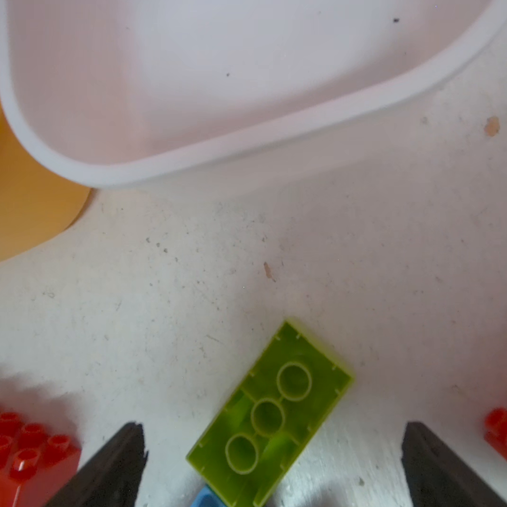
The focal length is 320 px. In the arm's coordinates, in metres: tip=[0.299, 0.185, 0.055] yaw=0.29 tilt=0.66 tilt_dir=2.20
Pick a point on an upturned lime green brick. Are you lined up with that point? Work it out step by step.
Upturned lime green brick: at (290, 382)
Going straight down, the gripper lands at: (285, 409)
Gap right in the image ≈ 0.001 m
Gap up in the image ≈ 0.008 m
Image right, in the arm's axes = (cos(yaw), sin(yaw)) = (cos(0.29), sin(0.29)) = (0.958, 0.286)
Image up, in the arm's axes = (-sin(yaw), cos(yaw)) = (-0.286, 0.958)
Move = gap right × image right + gap up × image up = 0.001 × (0.958, 0.286) + 0.008 × (-0.286, 0.958) = (-0.001, 0.008) m
Goal = tip + move = (0.299, 0.185) + (-0.001, 0.008) = (0.298, 0.193) m
Distance to move = √((-0.001)² + 0.008²) = 0.008 m
Lined up (within 0.02 m)? 0.008 < 0.02, so yes
